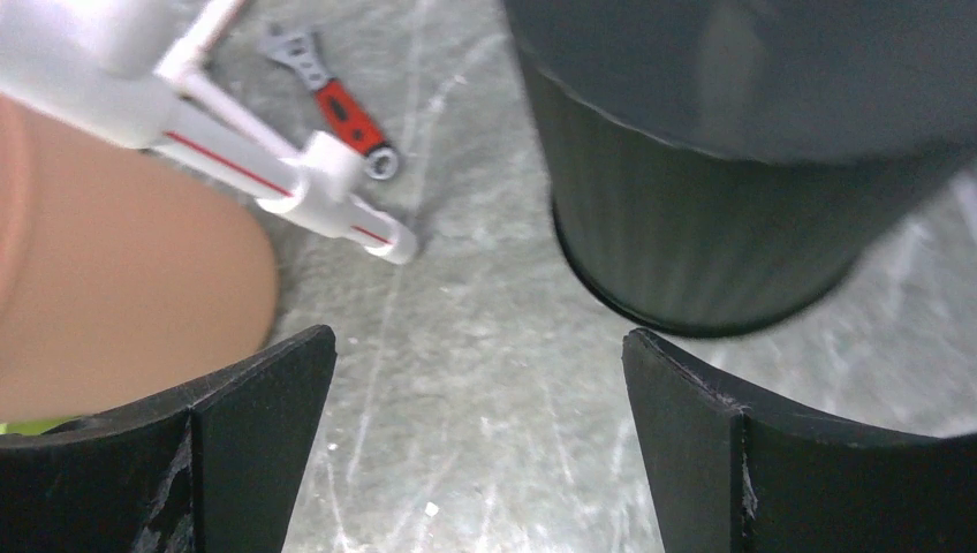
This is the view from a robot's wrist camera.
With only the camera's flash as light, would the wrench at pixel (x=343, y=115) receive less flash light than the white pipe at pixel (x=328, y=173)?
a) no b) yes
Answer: b)
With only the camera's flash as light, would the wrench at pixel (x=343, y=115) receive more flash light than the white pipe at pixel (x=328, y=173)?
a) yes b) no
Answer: b)
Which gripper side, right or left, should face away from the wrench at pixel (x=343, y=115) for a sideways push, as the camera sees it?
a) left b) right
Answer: b)
